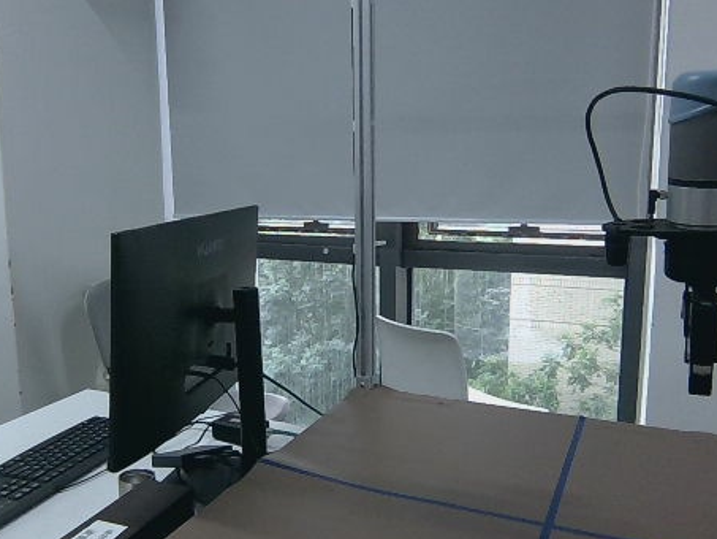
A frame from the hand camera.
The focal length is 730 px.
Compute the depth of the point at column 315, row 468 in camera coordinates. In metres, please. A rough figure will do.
1.04 metres

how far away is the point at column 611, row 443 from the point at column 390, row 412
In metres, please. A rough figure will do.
0.35 metres

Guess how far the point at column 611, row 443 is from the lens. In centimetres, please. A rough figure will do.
115 centimetres

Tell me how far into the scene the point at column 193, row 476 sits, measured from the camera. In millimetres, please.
1128 millimetres

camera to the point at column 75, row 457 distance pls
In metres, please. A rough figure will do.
1.25 metres

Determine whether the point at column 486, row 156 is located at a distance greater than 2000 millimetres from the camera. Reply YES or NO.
YES

